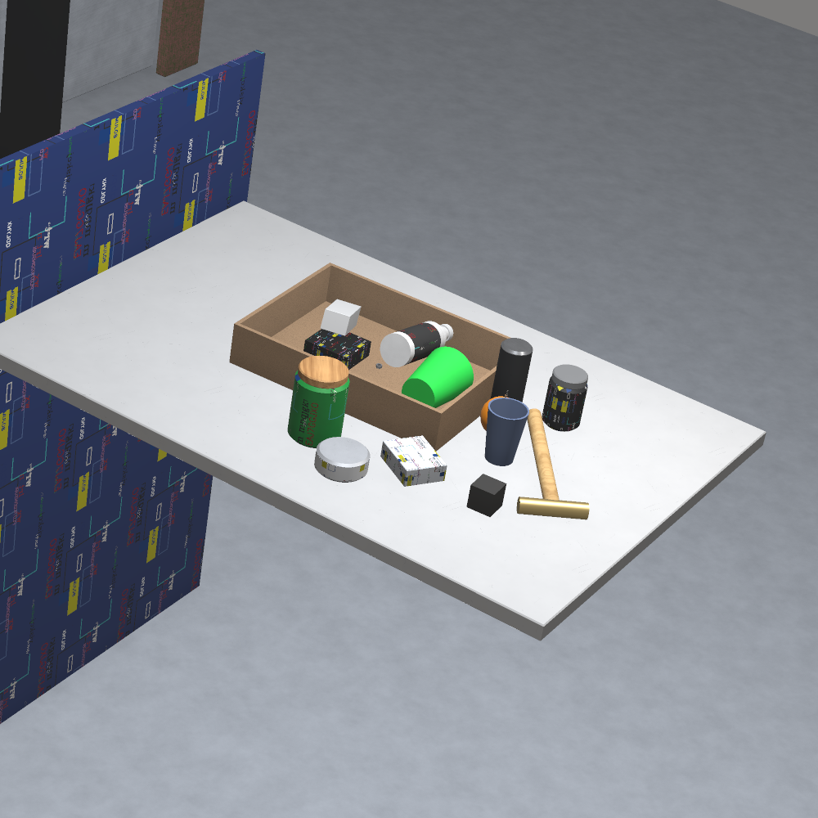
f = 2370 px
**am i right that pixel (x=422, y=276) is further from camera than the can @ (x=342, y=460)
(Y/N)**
Y

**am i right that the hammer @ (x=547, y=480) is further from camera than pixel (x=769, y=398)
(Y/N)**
N

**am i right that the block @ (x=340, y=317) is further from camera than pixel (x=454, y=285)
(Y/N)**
N

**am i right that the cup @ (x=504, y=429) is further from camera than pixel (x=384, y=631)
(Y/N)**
N

